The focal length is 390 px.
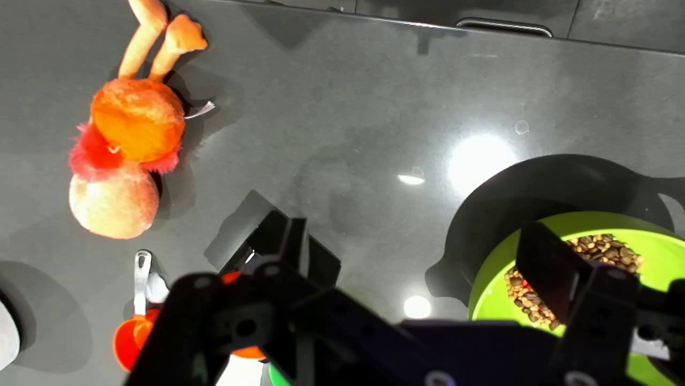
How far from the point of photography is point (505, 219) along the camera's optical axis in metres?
0.371

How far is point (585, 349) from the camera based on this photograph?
0.077 meters

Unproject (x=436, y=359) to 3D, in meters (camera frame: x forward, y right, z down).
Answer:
(0.074, 0.017, 0.031)

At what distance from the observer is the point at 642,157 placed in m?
0.330

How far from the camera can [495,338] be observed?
0.302ft

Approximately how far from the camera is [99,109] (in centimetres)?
34.1

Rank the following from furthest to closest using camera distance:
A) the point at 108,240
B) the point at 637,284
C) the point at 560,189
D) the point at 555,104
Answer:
the point at 108,240 > the point at 560,189 > the point at 555,104 > the point at 637,284

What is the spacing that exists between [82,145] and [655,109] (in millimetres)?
486

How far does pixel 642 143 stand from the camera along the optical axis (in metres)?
0.327

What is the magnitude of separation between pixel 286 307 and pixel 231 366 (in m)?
0.468

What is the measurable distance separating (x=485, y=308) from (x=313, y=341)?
32.2 cm

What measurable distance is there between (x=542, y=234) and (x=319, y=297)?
0.310 feet

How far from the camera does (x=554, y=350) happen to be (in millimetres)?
80

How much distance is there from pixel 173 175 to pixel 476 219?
1.046ft

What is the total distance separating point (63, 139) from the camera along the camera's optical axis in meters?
0.436

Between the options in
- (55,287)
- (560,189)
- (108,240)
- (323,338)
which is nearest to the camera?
(323,338)

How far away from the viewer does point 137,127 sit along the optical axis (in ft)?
1.136

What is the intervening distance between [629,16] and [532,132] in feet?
3.165

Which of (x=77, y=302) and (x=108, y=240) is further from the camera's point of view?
(x=77, y=302)

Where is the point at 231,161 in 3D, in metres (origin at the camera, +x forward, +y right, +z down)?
(0.407, -0.117, -0.034)

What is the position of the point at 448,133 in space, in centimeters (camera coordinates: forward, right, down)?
(35.3, 9.4, -5.4)

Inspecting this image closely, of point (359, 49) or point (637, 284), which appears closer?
point (637, 284)

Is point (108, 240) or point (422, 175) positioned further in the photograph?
point (108, 240)
